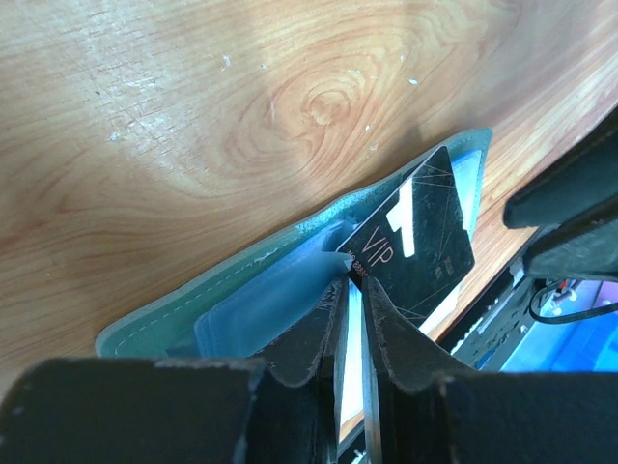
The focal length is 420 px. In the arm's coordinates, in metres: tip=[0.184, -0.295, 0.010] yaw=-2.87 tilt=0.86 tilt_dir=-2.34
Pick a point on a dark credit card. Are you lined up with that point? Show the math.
Dark credit card: at (407, 246)
Going straight down, the gripper lands at: (340, 277)
Gap right in the image ≈ 0.022 m
Gap up in the image ≈ 0.009 m
Image right, in the arm's axes = (cos(yaw), sin(yaw)) = (cos(-2.87), sin(-2.87)) = (-0.963, -0.268)
Image up, in the arm's axes = (-sin(yaw), cos(yaw)) = (0.268, -0.963)
Move = gap right × image right + gap up × image up = 0.022 × (-0.963, -0.268) + 0.009 × (0.268, -0.963) = (-0.019, -0.015) m
Target = tip + move = (0.184, -0.295) + (-0.019, -0.015) = (0.165, -0.310) m
Distance to move = √((-0.019)² + (-0.015)²) = 0.024 m
Lined up (within 0.02 m)? 0.024 ≥ 0.02, so no
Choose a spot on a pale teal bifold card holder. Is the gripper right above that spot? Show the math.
Pale teal bifold card holder: at (146, 335)
Going straight down, the gripper lands at: (340, 277)
Gap right in the image ≈ -0.068 m
Gap up in the image ≈ 0.017 m, ignoring height (the point only appears below the landing spot because of the viewpoint)
Image right, in the arm's axes = (cos(yaw), sin(yaw)) = (cos(-2.87), sin(-2.87)) = (-0.963, -0.268)
Image up, in the arm's axes = (-sin(yaw), cos(yaw)) = (0.268, -0.963)
Move = gap right × image right + gap up × image up = -0.068 × (-0.963, -0.268) + 0.017 × (0.268, -0.963) = (0.070, 0.002) m
Target = tip + move = (0.184, -0.295) + (0.070, 0.002) = (0.254, -0.293) m
Distance to move = √(0.070² + 0.002²) = 0.070 m
Lined up (within 0.02 m)? 0.070 ≥ 0.02, so no
